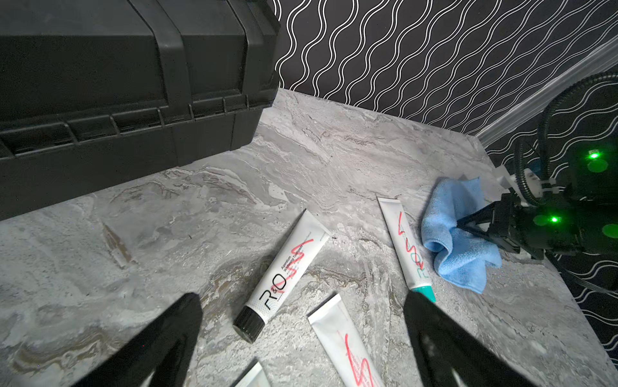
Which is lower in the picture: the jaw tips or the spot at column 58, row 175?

the jaw tips

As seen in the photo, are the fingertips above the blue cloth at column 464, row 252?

no

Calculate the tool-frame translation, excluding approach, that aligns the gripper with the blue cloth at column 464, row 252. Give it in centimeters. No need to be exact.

26 centimeters right, 16 centimeters down

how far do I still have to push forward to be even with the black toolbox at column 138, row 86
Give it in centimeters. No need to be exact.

11 centimeters

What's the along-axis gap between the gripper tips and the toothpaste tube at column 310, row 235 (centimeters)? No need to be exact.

17 centimeters

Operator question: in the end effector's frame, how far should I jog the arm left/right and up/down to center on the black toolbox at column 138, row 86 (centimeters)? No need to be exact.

13 centimeters left, 8 centimeters up

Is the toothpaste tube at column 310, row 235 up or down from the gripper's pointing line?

down

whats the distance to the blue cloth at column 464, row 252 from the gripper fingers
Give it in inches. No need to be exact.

14 inches

